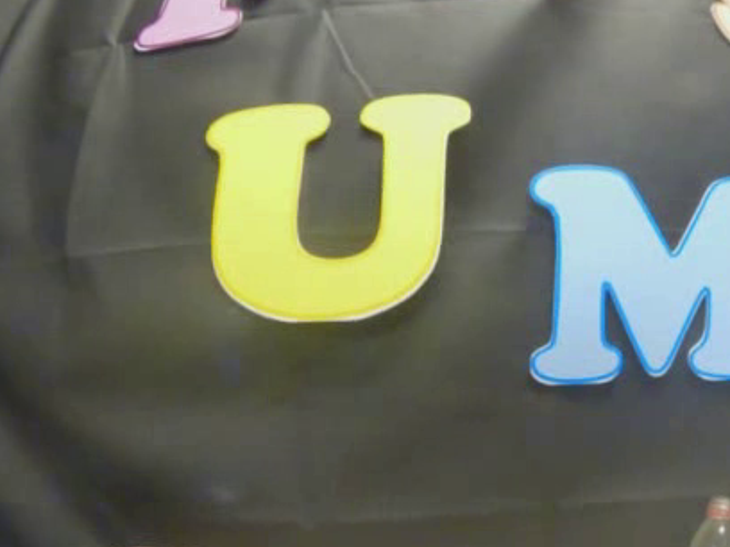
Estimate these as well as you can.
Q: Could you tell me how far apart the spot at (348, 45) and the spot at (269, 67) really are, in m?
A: 0.115
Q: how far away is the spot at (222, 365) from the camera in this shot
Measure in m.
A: 0.719
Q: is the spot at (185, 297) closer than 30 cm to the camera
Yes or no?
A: No.
